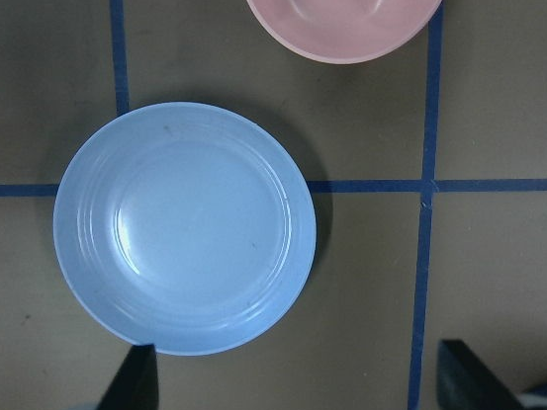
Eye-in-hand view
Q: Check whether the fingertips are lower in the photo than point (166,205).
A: Yes.
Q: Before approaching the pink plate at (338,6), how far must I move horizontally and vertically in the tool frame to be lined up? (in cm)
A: 4.5cm right, 17.4cm up.
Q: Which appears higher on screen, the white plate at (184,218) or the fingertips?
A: The white plate at (184,218).
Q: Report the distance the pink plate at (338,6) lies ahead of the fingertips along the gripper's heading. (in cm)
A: 19.1cm.
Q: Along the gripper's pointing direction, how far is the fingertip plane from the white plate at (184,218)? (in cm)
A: 21.1cm.
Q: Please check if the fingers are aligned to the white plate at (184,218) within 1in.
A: No.
